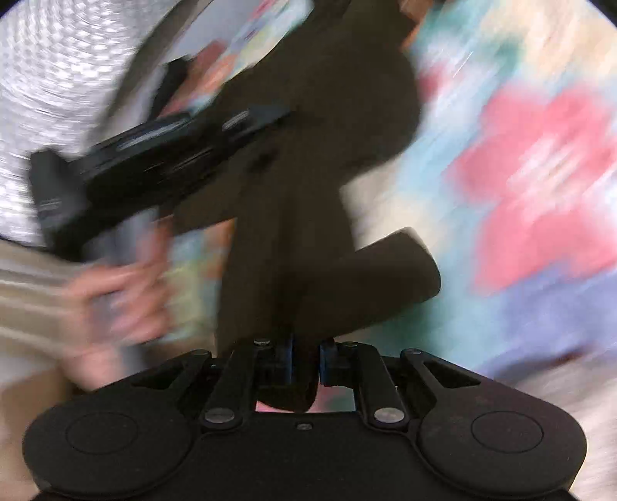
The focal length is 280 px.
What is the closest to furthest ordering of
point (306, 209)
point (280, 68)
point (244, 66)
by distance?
point (306, 209) → point (280, 68) → point (244, 66)

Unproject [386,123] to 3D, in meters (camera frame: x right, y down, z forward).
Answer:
(0.069, -0.121, 0.211)

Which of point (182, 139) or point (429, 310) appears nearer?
point (182, 139)

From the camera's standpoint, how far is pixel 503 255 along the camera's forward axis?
0.145m

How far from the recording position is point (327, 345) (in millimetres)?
107

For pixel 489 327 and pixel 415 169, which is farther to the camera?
pixel 415 169

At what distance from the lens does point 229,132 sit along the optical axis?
0.514ft

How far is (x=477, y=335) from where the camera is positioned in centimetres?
14.7

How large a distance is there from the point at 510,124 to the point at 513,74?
54mm

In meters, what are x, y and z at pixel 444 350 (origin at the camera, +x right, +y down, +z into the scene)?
(0.088, 0.051, 0.160)

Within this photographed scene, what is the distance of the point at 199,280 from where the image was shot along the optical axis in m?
0.390

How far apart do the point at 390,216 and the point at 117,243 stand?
0.191 m

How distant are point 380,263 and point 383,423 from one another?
0.130 m

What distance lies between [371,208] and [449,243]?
0.227ft

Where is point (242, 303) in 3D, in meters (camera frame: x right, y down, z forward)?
(-0.065, 0.038, 0.305)

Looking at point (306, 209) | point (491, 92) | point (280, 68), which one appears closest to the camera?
point (491, 92)

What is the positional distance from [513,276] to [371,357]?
0.382ft

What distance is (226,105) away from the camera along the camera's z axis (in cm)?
46.4

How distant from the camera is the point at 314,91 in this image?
28.3 centimetres

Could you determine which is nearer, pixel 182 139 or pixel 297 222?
pixel 182 139

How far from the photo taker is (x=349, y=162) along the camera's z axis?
23.2 cm

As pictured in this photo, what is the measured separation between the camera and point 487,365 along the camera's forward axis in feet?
0.452
